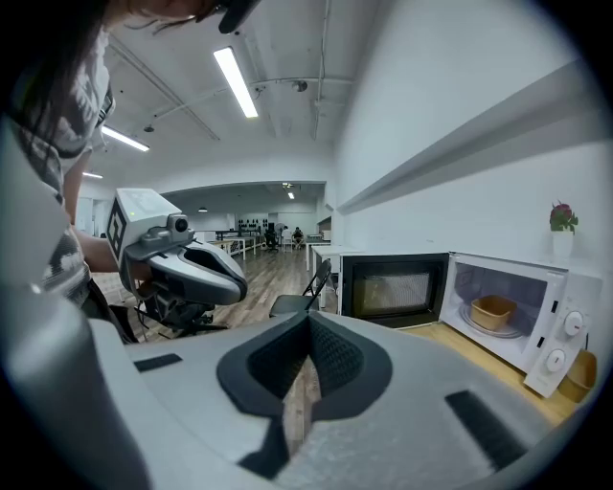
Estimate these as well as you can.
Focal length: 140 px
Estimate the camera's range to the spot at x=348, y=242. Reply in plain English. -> I'd estimate 2.73 m.
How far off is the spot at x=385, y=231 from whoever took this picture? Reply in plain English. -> 1.38 m.
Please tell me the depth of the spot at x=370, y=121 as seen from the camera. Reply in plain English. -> Looks like 1.19 m.
